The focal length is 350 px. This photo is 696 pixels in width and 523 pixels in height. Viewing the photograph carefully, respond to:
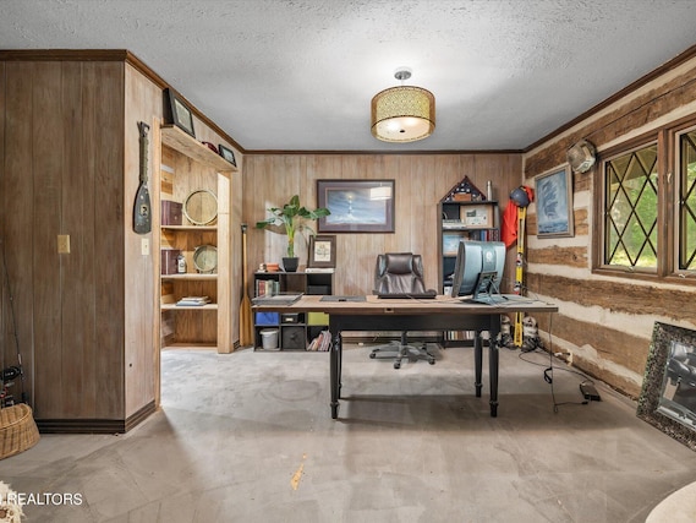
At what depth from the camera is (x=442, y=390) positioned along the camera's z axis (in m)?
2.86

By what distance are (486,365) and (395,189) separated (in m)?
2.32

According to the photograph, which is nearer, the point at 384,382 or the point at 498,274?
the point at 498,274

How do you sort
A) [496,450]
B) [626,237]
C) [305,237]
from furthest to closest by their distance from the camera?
[305,237], [626,237], [496,450]

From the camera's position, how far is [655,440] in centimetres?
202

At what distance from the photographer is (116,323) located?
2.28 meters

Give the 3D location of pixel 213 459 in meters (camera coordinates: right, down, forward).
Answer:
(-0.74, 1.09, 1.96)

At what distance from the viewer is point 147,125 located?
249 centimetres

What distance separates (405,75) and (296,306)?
70.2 inches

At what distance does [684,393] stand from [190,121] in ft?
13.2

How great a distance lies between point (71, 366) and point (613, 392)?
12.8 feet

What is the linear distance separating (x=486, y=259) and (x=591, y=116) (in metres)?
1.95

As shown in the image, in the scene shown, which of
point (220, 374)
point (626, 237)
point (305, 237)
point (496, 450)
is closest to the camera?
point (496, 450)

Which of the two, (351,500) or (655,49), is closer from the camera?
(351,500)

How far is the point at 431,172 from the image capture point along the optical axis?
173 inches

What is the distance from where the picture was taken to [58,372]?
228 centimetres

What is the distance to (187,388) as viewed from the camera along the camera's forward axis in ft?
9.81

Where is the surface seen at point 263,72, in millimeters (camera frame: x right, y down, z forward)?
(-598, -1344, 2516)

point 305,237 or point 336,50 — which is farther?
point 305,237

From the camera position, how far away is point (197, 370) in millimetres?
3461

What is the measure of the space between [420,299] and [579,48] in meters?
1.91

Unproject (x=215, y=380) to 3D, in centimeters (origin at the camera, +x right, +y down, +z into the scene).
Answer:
(-118, 107, 319)

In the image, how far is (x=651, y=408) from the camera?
7.30 feet
